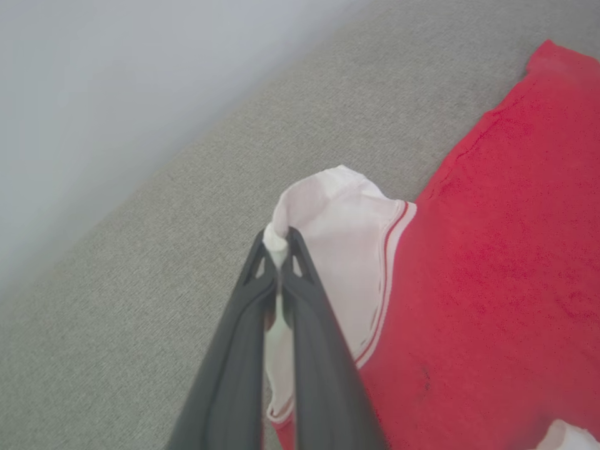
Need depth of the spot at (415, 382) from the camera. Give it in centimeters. The depth is 20.6 centimeters.
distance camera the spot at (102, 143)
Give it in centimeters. 42.6 centimeters, roughly.
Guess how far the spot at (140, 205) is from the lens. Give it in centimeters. Around 32.9 centimeters.
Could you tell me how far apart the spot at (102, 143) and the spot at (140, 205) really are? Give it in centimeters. Approximately 17.6 centimeters.
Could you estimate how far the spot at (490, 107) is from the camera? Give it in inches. Approximately 11.6 inches.
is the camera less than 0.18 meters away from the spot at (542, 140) No.
